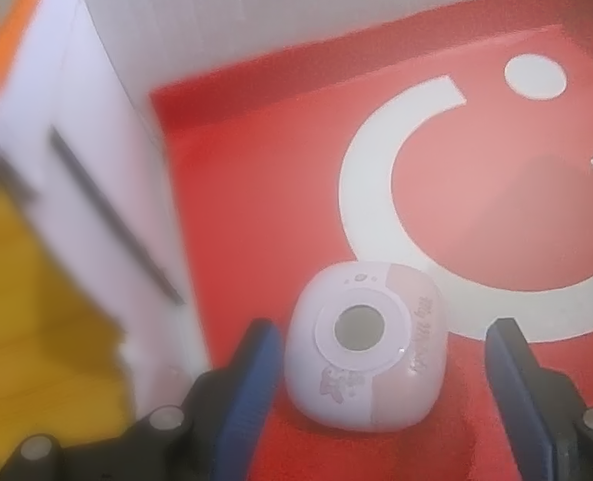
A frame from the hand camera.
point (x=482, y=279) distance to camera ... 6.0 inches
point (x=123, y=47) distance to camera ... 7.0 inches
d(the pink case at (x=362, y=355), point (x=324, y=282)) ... 1.0 inches
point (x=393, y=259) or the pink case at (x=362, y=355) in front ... the pink case at (x=362, y=355)
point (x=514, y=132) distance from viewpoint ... 7.1 inches
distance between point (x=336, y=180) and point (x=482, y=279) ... 2.7 inches
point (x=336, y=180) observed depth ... 7.3 inches
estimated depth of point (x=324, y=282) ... 5.5 inches
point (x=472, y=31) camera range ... 8.0 inches
